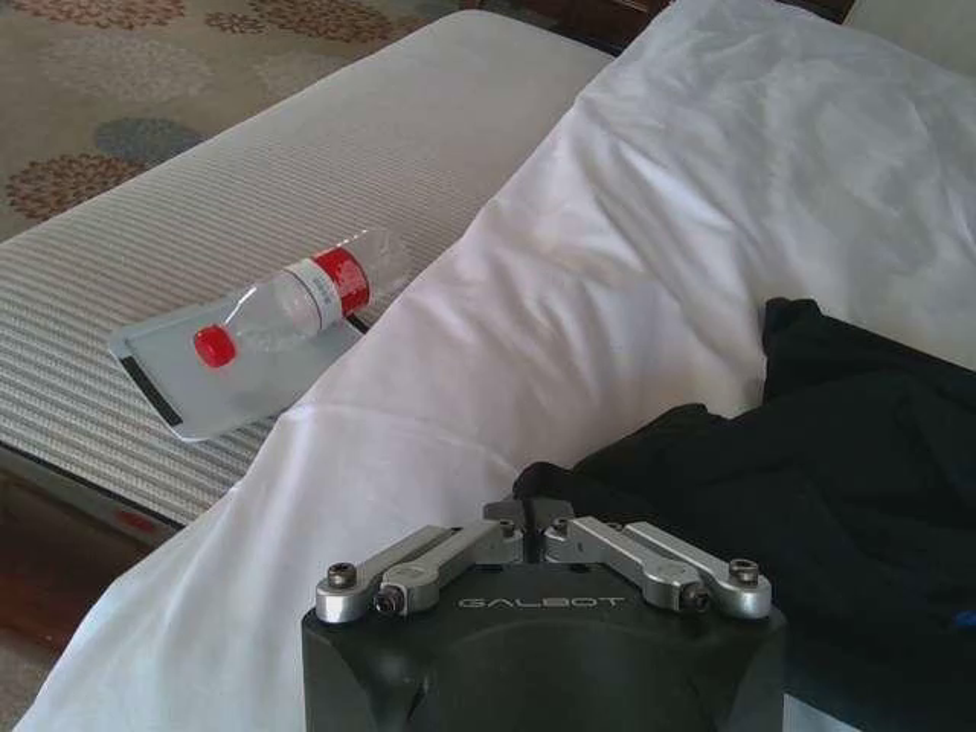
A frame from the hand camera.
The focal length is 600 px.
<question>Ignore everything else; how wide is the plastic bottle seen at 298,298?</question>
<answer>about 5.9 centimeters</answer>
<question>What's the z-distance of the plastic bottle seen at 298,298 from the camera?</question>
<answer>about 50.0 centimeters</answer>
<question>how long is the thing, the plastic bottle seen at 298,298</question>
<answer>about 21.1 centimeters</answer>
